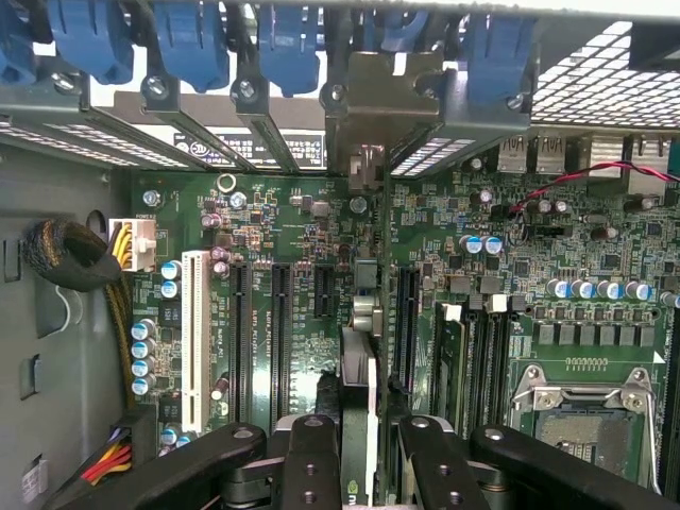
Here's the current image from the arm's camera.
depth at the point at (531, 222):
8.1 in
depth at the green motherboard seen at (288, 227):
8.1 in
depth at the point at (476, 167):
7.6 in
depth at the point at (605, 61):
4.1 in
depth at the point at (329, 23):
3.4 in
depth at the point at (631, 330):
8.2 in
